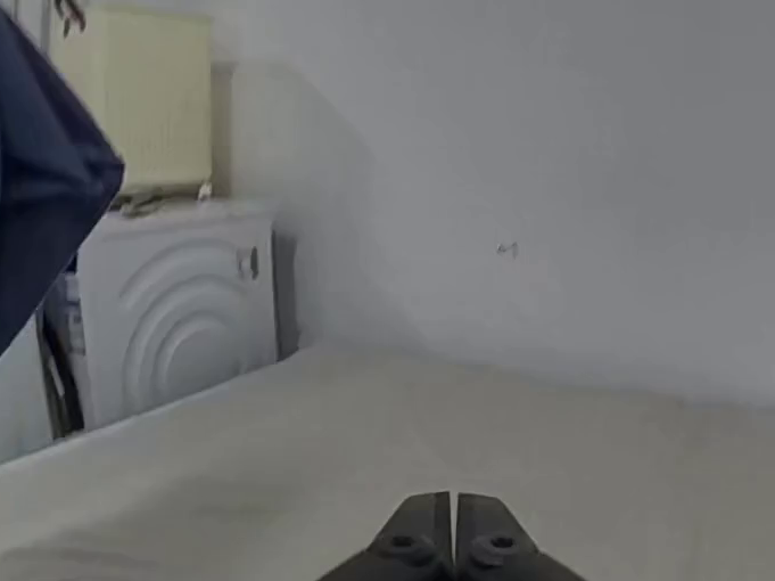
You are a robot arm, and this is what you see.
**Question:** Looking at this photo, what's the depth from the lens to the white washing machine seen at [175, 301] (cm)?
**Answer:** Looks like 131.0 cm.

